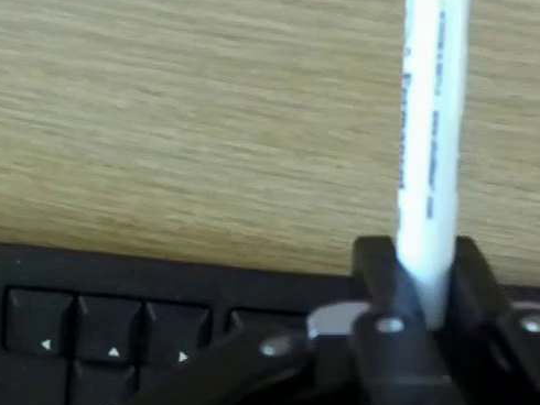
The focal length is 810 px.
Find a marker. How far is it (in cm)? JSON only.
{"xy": [434, 241], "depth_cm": 14.7}
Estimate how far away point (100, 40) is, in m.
0.216
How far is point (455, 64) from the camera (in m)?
0.140
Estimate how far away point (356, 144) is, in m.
0.227
